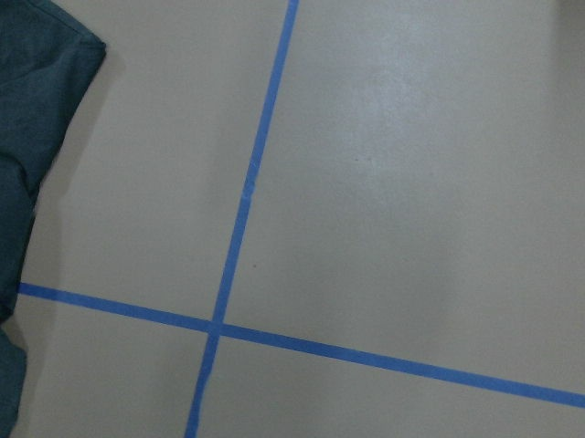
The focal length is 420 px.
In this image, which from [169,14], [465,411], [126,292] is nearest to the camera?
[465,411]

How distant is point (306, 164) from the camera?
0.380 metres

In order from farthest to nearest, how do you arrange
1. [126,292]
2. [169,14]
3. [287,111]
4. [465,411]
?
1. [169,14]
2. [287,111]
3. [126,292]
4. [465,411]

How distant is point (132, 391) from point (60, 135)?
0.241 metres

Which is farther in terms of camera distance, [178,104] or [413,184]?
[178,104]

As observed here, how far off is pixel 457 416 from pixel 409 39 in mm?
333

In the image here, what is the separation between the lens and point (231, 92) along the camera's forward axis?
39.8 cm

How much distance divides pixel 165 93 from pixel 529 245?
1.160ft

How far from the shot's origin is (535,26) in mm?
397

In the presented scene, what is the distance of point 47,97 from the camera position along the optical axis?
15.66 inches

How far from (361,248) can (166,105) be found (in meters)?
0.225

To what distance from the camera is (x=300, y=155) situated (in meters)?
0.382

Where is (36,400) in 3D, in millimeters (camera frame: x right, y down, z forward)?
(-214, 152, 349)

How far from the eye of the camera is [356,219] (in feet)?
1.205

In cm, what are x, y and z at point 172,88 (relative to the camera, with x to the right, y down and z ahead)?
(-11.6, -12.3, 40.2)

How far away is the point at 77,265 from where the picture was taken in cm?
37.1

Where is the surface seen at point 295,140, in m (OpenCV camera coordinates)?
(0.002, -0.071, 0.385)

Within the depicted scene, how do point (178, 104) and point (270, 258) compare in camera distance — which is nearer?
point (270, 258)

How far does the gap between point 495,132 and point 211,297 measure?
0.950 feet

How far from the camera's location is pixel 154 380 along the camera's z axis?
1.139ft

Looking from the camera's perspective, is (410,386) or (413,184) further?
(413,184)

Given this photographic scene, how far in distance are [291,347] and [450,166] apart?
0.208 metres

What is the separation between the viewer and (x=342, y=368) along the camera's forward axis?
0.343 metres
